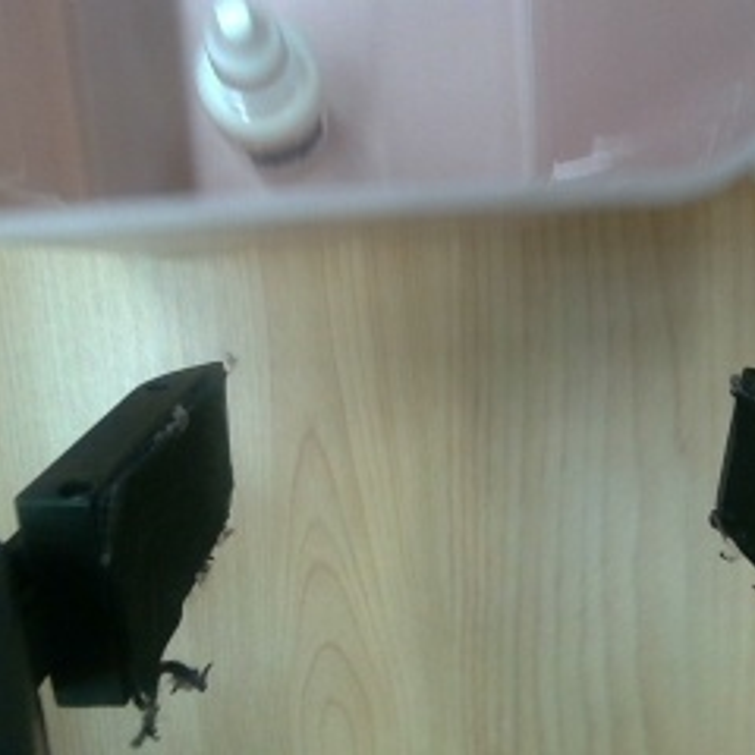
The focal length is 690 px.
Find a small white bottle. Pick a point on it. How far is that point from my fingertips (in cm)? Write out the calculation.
Where the fingertips would meet: pixel (461, 416), depth ≈ 11.2 cm
Small white bottle: pixel (259, 80), depth ≈ 14.4 cm
Ahead = object depth - fingertip depth = 14.4 - 11.2 = 3.2 cm
Right of the fingertips ≈ -4.0 cm
Down from the fingertips ≈ -6.9 cm
Straight-line distance = √(ahead² + right² + down²) = √(3.2² + (-4.0)² + (-6.9)²) = 8.6 cm
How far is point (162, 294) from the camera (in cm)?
21.8
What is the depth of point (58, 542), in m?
0.065
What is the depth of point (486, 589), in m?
0.242
